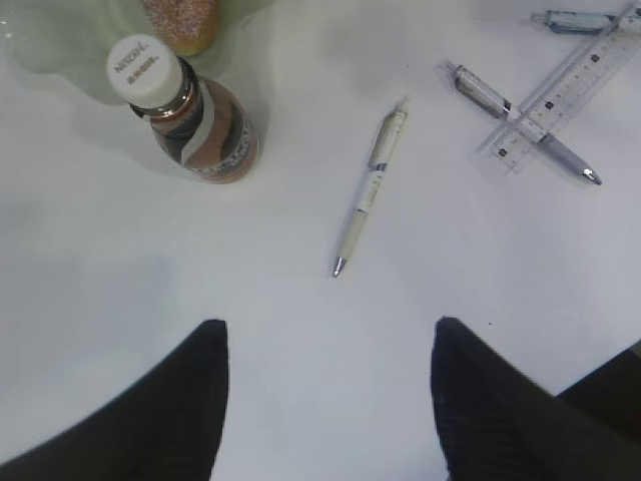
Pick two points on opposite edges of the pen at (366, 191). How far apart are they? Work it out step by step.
True size ~ 14.7 cm
Edge pixels: (334, 277), (401, 101)
Size in the image = sqrt((401 - 334)**2 + (277 - 101)**2) = 188 px
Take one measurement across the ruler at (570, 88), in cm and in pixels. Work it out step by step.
True size ~ 3.3 cm
Edge pixels: (554, 72), (585, 103)
Size in the image = sqrt((585 - 554)**2 + (103 - 72)**2) = 44 px
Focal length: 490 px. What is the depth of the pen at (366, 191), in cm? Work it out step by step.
Depth = focal length * true size / size in the image = 490 * 14.7 / 188 = 38.3 cm
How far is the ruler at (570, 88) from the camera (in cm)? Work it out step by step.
Depth = focal length * true size / size in the image = 490 * 3.3 / 44 = 36.8 cm
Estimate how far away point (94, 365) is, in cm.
37.9
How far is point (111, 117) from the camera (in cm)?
39.8
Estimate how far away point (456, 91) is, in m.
0.385
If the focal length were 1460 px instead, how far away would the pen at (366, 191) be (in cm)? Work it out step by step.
Depth = focal length * true size / size in the image = 1460 * 14.7 / 188 = 114.2 cm
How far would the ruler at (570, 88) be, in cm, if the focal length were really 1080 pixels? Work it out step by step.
Depth = focal length * true size / size in the image = 1080 * 3.3 / 44 = 81.0 cm
